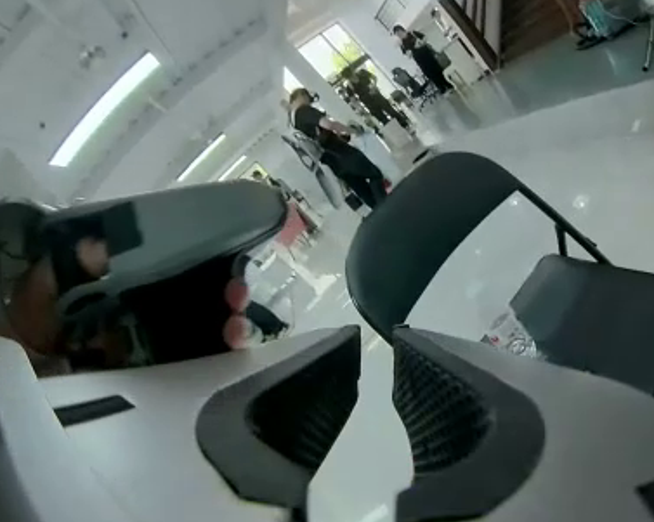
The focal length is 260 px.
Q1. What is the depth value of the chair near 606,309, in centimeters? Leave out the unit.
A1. 33.6

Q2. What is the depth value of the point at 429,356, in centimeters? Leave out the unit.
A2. 8.7

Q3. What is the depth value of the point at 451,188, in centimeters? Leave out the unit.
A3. 48.7

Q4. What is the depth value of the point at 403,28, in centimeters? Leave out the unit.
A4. 325.6

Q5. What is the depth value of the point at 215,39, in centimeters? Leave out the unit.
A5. 224.8

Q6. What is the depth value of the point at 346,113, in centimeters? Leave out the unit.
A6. 310.9

